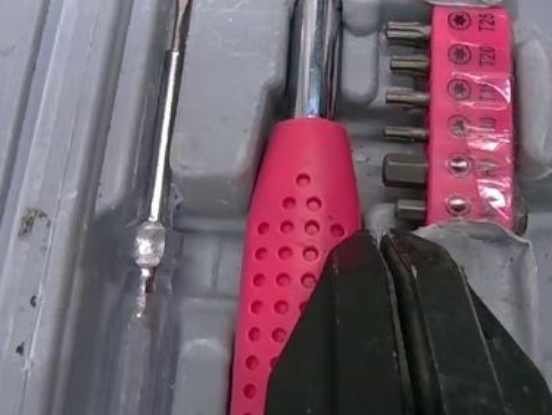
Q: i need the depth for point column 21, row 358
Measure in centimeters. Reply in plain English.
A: The distance between the lens and point column 21, row 358 is 10.0 cm.
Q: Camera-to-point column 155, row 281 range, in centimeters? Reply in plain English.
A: From the lens, point column 155, row 281 is about 11.1 cm away.
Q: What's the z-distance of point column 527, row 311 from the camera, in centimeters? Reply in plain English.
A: Point column 527, row 311 sits 9.9 cm from the camera.
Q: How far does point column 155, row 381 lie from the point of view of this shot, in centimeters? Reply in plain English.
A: Point column 155, row 381 sits 10.7 cm from the camera.
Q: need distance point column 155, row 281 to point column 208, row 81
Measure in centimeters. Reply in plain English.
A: Taking depth into account, point column 155, row 281 and point column 208, row 81 are 4.0 cm apart.
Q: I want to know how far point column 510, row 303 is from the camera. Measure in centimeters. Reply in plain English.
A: Point column 510, row 303 appears at a camera distance of 9.9 cm.
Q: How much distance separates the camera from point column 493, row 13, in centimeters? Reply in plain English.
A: Point column 493, row 13 has a depth from the camera of 11.2 cm.
